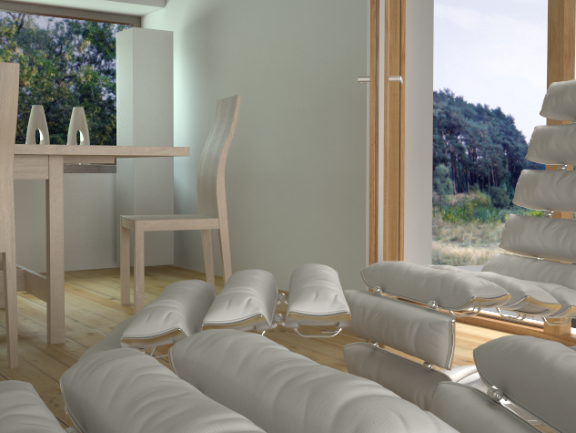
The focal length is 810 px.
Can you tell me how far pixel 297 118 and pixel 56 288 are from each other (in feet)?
5.65

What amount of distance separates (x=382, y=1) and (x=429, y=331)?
1435 millimetres

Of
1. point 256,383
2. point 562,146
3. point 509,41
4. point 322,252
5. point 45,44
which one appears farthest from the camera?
point 509,41

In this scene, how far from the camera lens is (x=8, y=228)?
8.95 ft

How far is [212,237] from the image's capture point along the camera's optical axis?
5.11 meters

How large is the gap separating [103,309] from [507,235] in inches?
80.1

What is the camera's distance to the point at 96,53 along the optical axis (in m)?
5.76

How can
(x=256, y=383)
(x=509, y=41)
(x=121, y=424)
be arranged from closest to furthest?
1. (x=121, y=424)
2. (x=256, y=383)
3. (x=509, y=41)

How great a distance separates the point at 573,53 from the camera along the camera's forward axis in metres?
3.04

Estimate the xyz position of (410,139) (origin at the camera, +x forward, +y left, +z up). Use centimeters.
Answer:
(399, -61, 38)

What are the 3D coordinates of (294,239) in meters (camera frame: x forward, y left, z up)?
(4.36, -0.03, -0.12)

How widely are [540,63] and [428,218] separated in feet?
53.3

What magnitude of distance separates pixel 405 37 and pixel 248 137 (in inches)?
48.1

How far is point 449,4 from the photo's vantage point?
18104mm

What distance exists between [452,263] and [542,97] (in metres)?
4.55

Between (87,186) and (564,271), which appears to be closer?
(564,271)

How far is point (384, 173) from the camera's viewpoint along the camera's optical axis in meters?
2.99

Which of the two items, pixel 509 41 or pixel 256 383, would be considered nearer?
pixel 256 383

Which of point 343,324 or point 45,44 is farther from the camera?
point 45,44

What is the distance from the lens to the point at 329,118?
13.3 feet

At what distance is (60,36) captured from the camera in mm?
5610

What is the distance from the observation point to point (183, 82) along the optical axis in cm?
538

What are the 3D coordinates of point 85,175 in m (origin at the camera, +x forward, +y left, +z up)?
(5.32, 1.33, 0.27)
